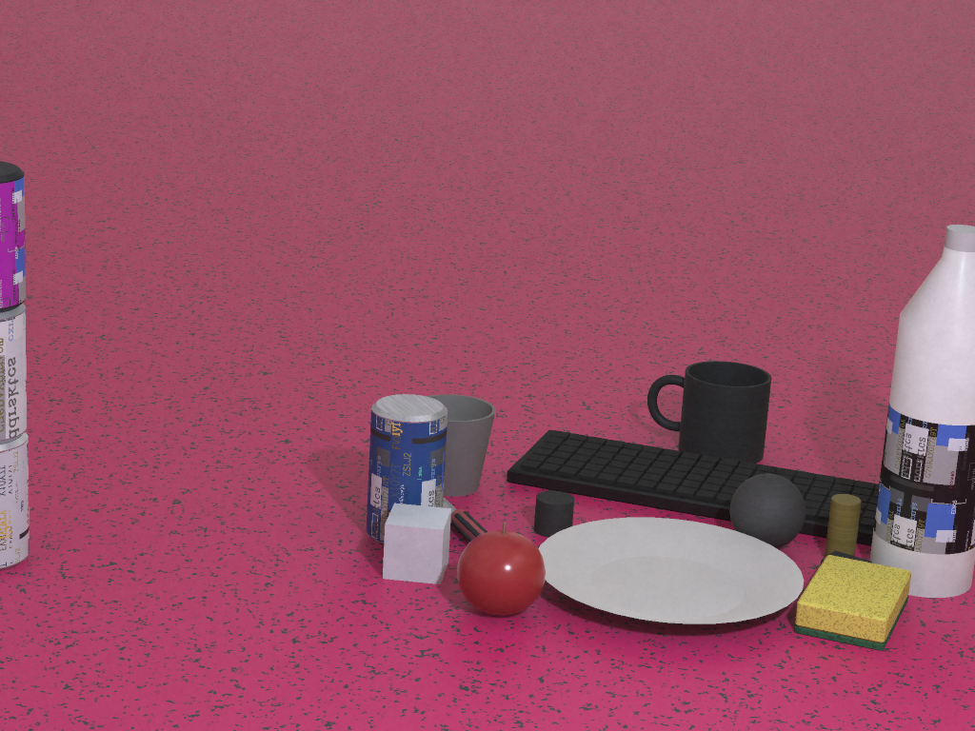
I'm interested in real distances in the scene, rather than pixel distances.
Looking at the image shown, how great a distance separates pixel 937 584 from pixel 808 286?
3.346ft

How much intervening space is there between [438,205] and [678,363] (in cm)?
79.2

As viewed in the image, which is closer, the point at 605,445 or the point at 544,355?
the point at 605,445

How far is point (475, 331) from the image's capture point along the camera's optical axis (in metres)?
2.404

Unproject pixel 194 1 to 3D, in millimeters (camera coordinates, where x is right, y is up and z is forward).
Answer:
(-719, 895, 4992)

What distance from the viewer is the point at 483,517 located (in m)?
1.840

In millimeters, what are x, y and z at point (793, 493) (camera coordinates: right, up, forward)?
(268, -112, 1782)

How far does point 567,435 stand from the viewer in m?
2.018

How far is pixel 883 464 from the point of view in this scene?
1733mm

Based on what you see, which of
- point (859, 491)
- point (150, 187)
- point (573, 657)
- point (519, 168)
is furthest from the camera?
point (519, 168)

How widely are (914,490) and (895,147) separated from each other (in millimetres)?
2076

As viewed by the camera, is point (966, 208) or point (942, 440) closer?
point (942, 440)

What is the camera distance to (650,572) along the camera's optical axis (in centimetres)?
173.0

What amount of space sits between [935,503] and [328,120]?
210.0 centimetres

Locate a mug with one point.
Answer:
(719,409)

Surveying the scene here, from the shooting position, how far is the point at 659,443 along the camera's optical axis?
2.061 metres

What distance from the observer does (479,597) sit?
1.613 metres

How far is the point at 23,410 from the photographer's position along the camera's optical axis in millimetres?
1646

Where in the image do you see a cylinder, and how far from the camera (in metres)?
(843, 523), 1.766 metres
